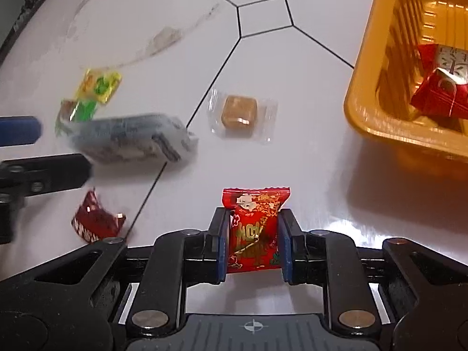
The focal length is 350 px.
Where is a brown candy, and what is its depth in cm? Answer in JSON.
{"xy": [238, 109], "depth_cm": 22.7}
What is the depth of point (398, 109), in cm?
18.2
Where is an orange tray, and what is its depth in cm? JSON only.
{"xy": [376, 89], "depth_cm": 14.8}
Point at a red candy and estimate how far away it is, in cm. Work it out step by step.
Position in the image: (254, 231)
Edge pixels: (255, 189), (256, 271)
Size in the image = sqrt((256 - 255)**2 + (271 - 189)**2) = 82 px
Physical size ~ 3.4 cm
Depth = focal length * physical size / size in the image = 350 * 3.4 / 82 = 14.5 cm
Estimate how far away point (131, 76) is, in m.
0.293
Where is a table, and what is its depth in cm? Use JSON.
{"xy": [380, 203], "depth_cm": 18.7}
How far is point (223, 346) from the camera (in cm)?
5.1
